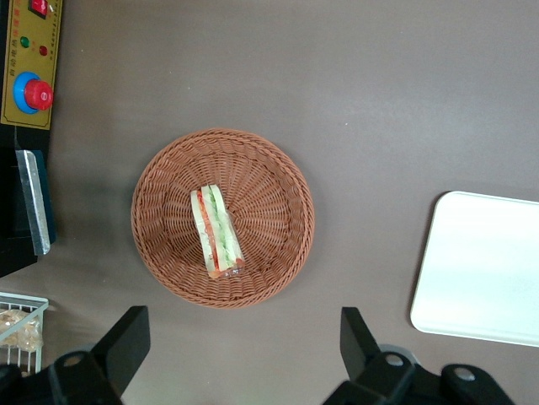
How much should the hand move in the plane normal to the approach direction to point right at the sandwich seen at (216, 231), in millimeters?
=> Left 68 millimeters / down 38 millimeters
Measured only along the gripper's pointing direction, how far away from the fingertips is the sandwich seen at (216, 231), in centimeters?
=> Roughly 32.1 centimeters
